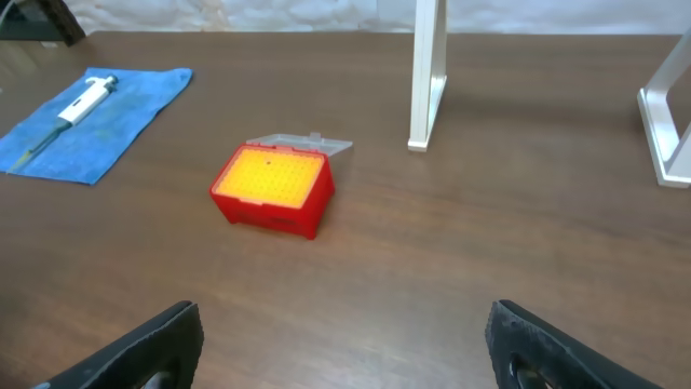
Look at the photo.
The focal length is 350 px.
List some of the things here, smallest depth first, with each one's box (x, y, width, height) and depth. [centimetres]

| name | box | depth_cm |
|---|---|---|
| white metal stand | [638, 29, 53, 159] | 39.1 |
| red pipette tip box | [209, 144, 126, 96] | 39.3 |
| white metal stand | [408, 0, 39, 151] | 41.6 |
| blue cloth | [0, 68, 192, 117] | 59.2 |

